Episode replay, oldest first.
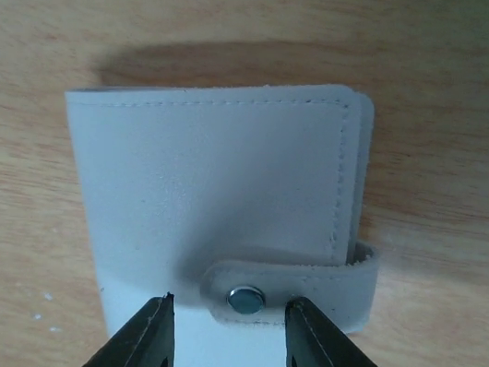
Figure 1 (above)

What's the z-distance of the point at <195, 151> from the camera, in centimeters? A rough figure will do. 8 cm
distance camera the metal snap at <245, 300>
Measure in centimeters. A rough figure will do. 9 cm
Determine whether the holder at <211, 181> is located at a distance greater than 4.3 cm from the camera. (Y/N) Y
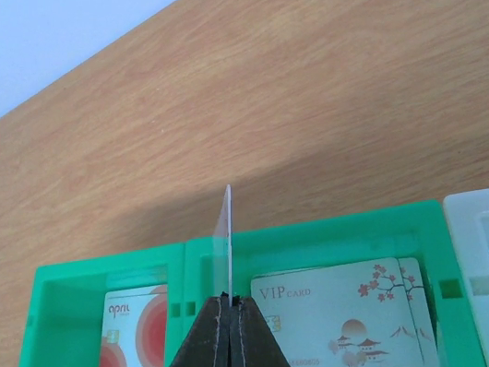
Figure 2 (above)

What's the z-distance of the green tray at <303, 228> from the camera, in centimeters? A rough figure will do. 17 cm
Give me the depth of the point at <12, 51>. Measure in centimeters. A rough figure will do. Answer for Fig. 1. 10 cm
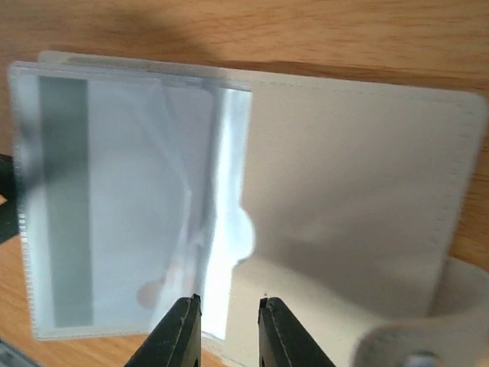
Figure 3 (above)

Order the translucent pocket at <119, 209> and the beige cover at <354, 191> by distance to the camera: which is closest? the beige cover
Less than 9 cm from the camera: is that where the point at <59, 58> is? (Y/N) N
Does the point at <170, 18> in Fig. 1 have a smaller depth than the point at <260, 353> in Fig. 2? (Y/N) N
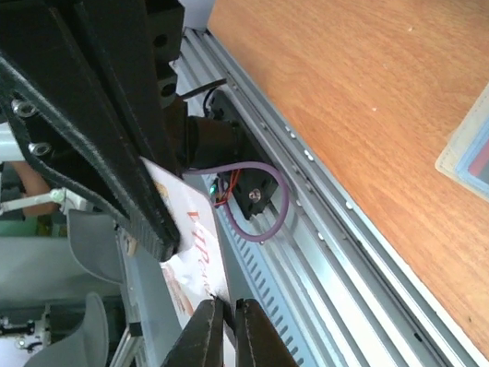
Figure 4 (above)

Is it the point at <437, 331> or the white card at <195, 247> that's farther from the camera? the point at <437, 331>
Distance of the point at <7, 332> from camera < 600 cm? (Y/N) Y
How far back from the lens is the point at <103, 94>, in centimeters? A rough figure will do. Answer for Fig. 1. 8 cm
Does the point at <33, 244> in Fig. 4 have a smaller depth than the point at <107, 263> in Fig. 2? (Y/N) N
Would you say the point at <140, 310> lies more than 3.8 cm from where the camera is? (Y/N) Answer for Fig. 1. Y
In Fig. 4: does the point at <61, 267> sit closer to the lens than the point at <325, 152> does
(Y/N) N
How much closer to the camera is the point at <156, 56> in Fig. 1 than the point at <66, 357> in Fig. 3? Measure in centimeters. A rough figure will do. 10 cm
